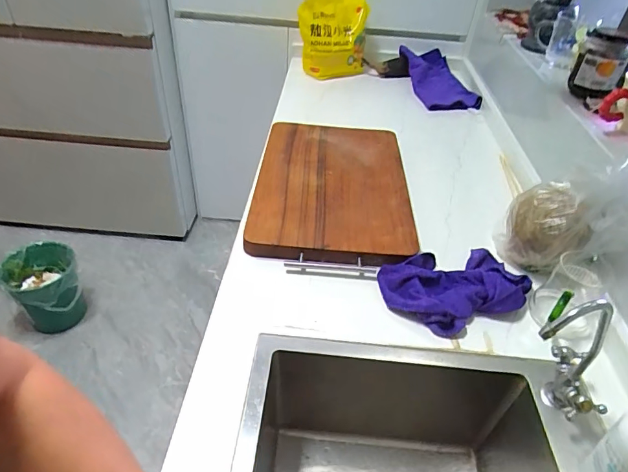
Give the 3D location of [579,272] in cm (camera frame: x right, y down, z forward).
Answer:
(39.6, 5.5, 64.9)

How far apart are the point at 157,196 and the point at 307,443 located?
129.7 centimetres

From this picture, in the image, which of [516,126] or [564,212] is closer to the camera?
[564,212]

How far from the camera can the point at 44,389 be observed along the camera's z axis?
30.4 cm

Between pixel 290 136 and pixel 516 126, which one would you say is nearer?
pixel 290 136

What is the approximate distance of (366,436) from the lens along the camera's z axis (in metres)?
0.72

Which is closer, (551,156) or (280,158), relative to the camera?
(280,158)

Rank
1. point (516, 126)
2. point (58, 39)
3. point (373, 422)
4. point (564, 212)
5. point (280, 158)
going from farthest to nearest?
1. point (58, 39)
2. point (516, 126)
3. point (280, 158)
4. point (373, 422)
5. point (564, 212)

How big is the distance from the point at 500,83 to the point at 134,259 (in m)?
1.53

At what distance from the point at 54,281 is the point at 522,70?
5.114 ft

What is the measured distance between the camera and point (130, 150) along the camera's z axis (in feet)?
5.18

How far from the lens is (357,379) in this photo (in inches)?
27.77

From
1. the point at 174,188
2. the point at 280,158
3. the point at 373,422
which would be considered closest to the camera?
the point at 373,422

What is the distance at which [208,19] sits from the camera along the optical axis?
1.41m

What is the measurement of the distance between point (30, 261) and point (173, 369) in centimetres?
62.8

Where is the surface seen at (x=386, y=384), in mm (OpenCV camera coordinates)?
(117, 242, 706)

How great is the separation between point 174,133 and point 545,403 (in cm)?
156.2

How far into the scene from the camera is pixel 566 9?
1.01 metres

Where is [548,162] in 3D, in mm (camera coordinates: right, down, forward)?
(679, -212, 1256)

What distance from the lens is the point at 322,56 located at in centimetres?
135.4

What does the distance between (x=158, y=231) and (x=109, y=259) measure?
23.0 cm

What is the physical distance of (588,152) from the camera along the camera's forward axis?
1198mm

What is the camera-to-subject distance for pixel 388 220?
77.4 cm
